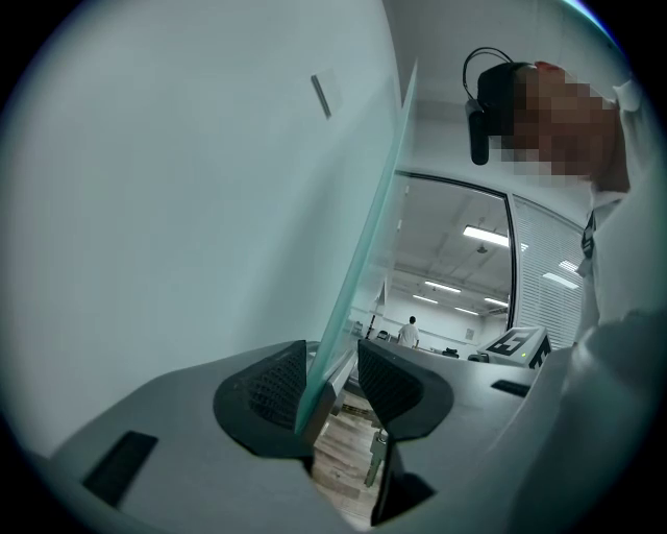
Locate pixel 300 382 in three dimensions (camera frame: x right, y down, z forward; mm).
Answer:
(-24, 84, 99)

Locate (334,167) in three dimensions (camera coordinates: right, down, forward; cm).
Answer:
(0.1, -19.5, 27.9)

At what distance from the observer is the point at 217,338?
0.16m

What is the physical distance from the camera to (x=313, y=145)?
0.701 feet

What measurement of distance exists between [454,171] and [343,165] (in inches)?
54.14

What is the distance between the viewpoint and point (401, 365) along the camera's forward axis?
6.7 cm

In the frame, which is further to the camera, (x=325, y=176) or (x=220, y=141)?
(x=325, y=176)

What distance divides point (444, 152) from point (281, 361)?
1827 mm

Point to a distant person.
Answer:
(409, 333)

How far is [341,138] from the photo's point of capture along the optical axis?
0.27 metres

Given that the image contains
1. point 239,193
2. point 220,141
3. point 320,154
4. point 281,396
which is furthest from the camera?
point 320,154

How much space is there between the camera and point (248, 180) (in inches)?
5.90

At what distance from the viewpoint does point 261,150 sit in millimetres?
147

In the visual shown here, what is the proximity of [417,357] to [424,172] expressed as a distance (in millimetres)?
1533

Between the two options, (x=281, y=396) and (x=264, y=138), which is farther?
(x=264, y=138)

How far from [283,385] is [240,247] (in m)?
0.15

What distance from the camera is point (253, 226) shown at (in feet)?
0.58

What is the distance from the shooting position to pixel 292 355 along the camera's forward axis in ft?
0.29
